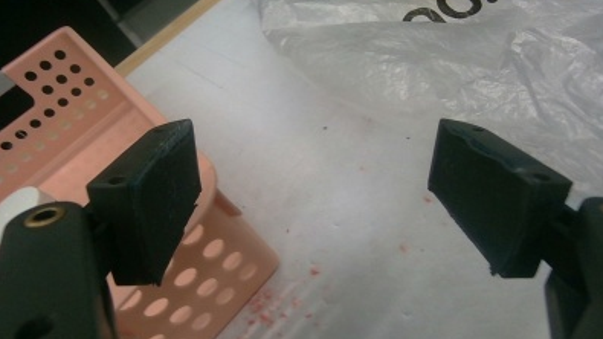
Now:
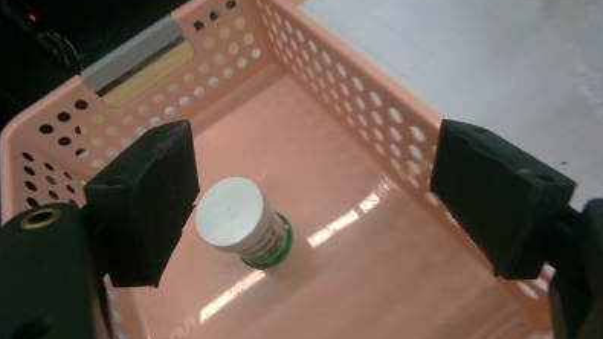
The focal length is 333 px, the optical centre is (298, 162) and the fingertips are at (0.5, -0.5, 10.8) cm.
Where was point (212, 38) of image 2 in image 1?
[50, 85]
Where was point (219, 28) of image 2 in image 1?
[53, 75]
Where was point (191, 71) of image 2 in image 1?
[36, 115]
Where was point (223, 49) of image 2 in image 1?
[65, 93]
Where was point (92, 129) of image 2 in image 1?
out of view
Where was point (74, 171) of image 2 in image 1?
out of view
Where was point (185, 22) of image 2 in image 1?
[15, 73]
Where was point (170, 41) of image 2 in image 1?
[5, 92]
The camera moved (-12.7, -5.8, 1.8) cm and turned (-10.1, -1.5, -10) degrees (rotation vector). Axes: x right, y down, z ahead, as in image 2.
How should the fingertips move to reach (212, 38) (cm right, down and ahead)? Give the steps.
Same point in image 1: (50, 85)
Lens distortion: small
Corrected for the turn = (50, 85) rotated by (10.1, 1.5, 10) degrees = (70, -22)
Parallax in x = 70 - 212 = -142 px
Pixels from centre = 70 - 298 = -228 px
Depth = (focal length * move right - pixels from centre * move ahead) / parallax = (333 * (-12.7) - (-228) * 1.8) / (-142) = (-4229.1 - (-410.4)) / (-142) = -3818.7 / (-142) = 26.9 cm
Right of the camera = (x - centre x) * depth / focal length = (212 - 298) * 26.9 / 333 = -6.9 cm
Down from the camera = (y - centre y) * depth / focal length = (38 - 162) * 26.9 / 333 = -10.0 cm
Offset = (right, down, depth) - fingertips = (-6.9, -10.0, 26.9) - (0.5, -0.5, 10.8) = (-7.4, -9.5, 16.1) cm
If I closed now, would that point be between the fingertips? no
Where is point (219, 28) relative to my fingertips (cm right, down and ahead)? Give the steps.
Same point in image 1: (53, 75)
Lens distortion: small
Corrected for the turn = (53, 75) rotated by (10.1, 1.5, 10) degrees = (73, -33)
Parallax in x = 73 - 219 = -146 px
Pixels from centre = 73 - 298 = -225 px
Depth = (focal length * move right - pixels from centre * move ahead) / parallax = (333 * (-12.7) - (-225) * 1.8) / (-146) = (-4229.1 - (-405)) / (-146) = -3824.1 / (-146) = 26.2 cm
Right of the camera: about -6.3 cm
Down from the camera: about -10.7 cm
Offset = (right, down, depth) - fingertips = (-6.3, -10.7, 26.2) - (0.5, -0.5, 10.8) = (-6.8, -10.2, 15.4) cm
If I closed now, would that point be between the fingertips? no
